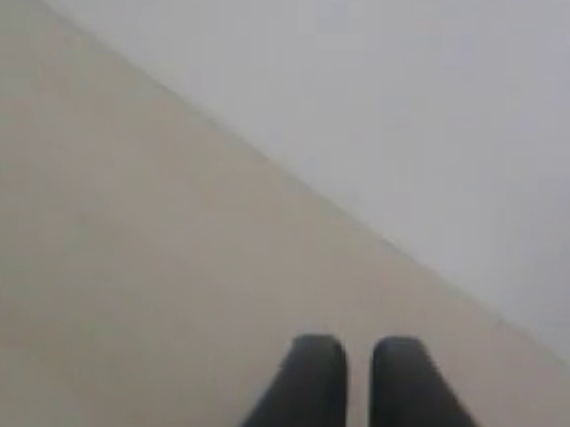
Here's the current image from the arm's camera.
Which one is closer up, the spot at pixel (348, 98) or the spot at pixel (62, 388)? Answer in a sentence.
Pretty sure it's the spot at pixel (62, 388).
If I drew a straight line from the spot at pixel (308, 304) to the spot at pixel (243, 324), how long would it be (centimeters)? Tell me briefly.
Best guess: 6.8 centimetres.
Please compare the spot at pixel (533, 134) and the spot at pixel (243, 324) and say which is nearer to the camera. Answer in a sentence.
The nearer one is the spot at pixel (243, 324).
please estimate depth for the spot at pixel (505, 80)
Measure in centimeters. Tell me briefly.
Around 63.6 centimetres.
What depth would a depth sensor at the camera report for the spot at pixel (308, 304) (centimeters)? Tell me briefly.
Depth: 60.0 centimetres.
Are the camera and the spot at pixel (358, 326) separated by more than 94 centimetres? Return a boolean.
false
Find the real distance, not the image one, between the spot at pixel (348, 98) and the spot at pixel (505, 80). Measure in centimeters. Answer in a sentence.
It's about 10.7 centimetres.
